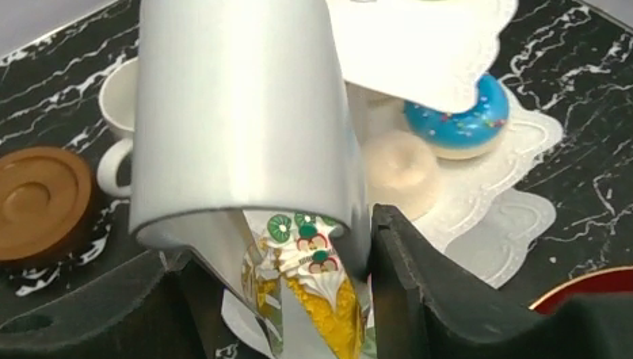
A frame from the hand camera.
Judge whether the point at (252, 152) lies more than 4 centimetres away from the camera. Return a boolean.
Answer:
true
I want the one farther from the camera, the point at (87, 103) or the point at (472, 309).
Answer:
the point at (87, 103)
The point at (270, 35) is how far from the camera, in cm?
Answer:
10.7 centimetres
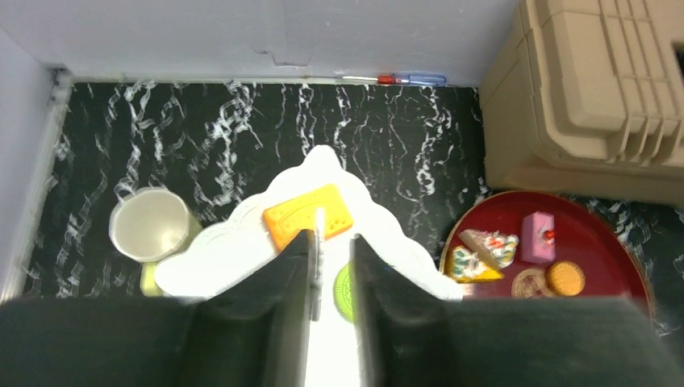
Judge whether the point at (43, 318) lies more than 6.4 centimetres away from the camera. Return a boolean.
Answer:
false
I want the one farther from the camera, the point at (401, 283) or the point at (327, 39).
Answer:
the point at (327, 39)
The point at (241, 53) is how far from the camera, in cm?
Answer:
56.6 centimetres
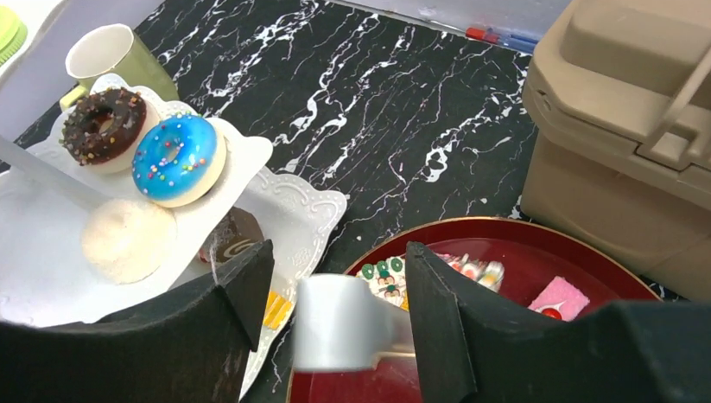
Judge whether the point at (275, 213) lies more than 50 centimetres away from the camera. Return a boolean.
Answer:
false
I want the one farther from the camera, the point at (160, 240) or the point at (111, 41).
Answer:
the point at (111, 41)
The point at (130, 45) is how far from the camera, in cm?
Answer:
40.4 centimetres
